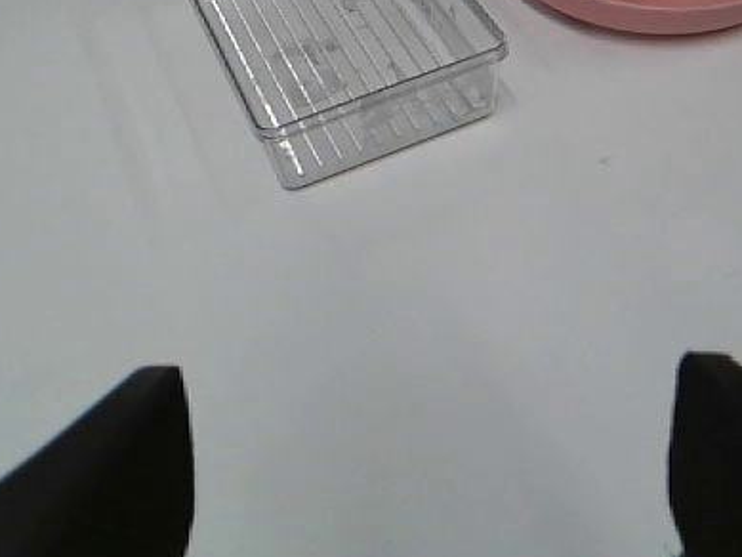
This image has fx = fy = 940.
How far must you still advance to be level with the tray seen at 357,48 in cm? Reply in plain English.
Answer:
43.3cm.
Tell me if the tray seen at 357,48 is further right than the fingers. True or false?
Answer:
false
